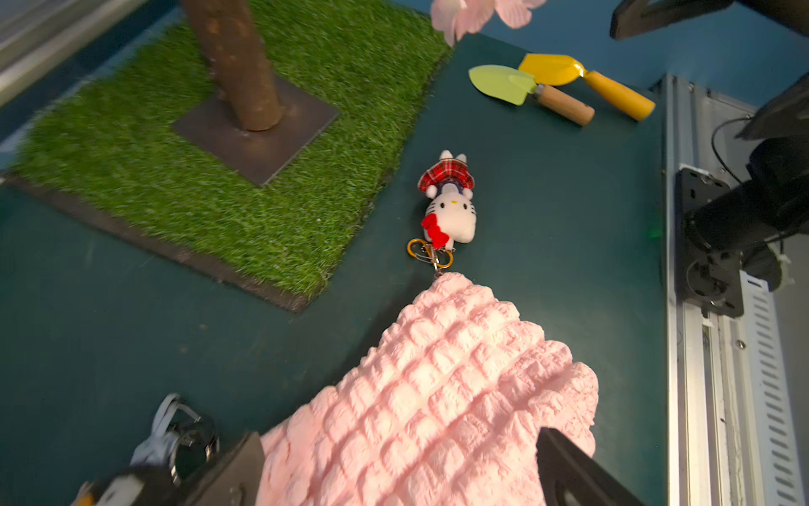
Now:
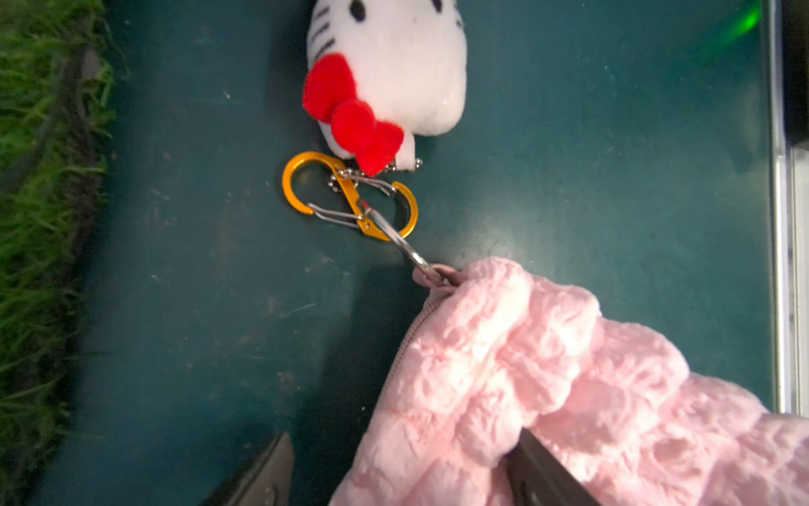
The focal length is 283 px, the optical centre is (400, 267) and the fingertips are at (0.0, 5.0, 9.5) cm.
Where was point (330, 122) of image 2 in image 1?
[427, 229]
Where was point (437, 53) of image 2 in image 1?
[464, 218]
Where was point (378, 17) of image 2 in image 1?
[447, 207]
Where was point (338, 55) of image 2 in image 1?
[434, 214]
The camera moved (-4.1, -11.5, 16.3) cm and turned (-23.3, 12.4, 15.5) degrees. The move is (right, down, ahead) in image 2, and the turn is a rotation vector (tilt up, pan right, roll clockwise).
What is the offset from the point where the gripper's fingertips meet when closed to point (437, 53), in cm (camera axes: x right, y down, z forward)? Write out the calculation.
Same point in image 1: (464, 218)
Lens distortion: small
With the camera's turn undone = (464, 218) rotated by (23.3, -12.4, -15.5) degrees = (372, 76)
Parallax in x = 372 − 437 = -65 px
Pixels from centre = 372 − 400 = -28 px
Depth = (focal length × move right − pixels from centre × move ahead) ÷ parallax = (283 × (-4.1) − (-28) × 16.3) ÷ (-65) = (-1160.3 − (-456.4)) ÷ (-65) = -703.9 ÷ (-65) = 10.8 cm
Right of the camera ≈ 1.4 cm
Down from the camera ≈ -7.7 cm
From the fingertips = (right, down, depth) − fingertips = (1.4, -7.7, 10.8) − (0.0, 5.0, 9.5) = (1.4, -12.7, 1.3) cm
If I closed now, would that point be between the fingertips? no
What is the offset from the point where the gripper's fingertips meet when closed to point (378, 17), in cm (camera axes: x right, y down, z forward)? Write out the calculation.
Same point in image 1: (447, 207)
Lens distortion: small, but non-square pixels can throw off triangulation
Estimated depth ≈ 9.4 cm
Right of the camera ≈ -0.7 cm
Down from the camera ≈ -7.8 cm
From the fingertips = (right, down, depth) − fingertips = (-0.7, -7.8, 9.4) − (0.0, 5.0, 9.5) = (-0.7, -12.8, -0.1) cm
If I closed now, would that point be between the fingertips? no
